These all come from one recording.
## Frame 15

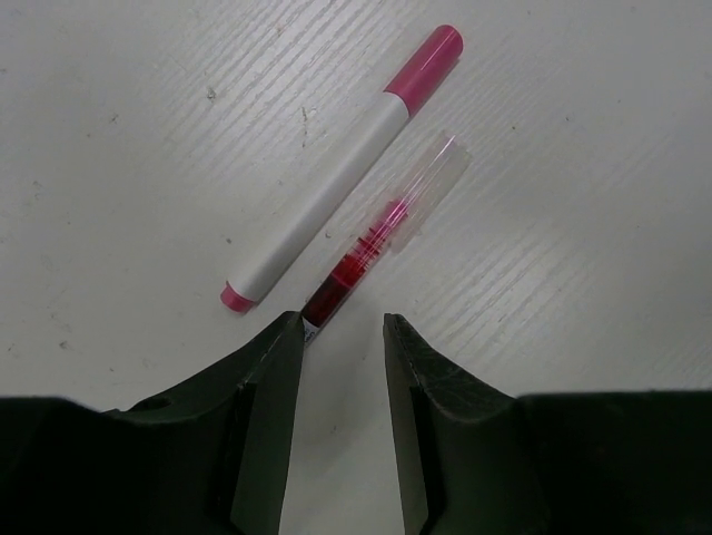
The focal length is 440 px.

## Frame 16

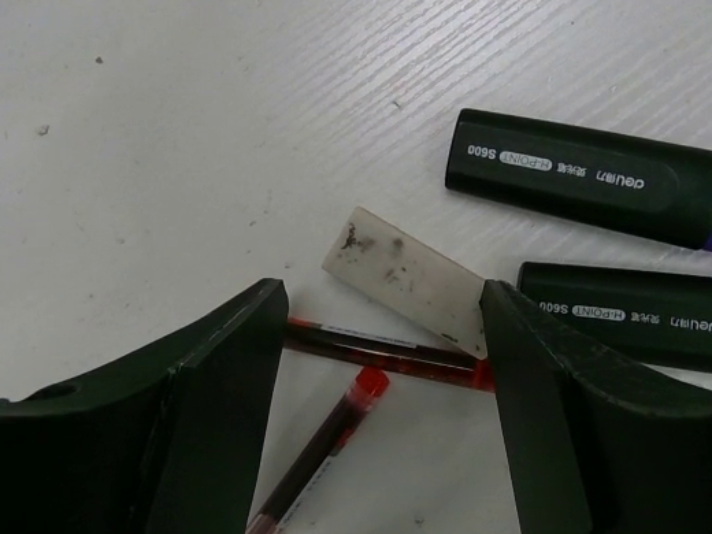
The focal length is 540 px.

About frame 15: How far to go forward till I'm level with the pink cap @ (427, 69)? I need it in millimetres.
65
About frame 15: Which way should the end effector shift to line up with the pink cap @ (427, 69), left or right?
right
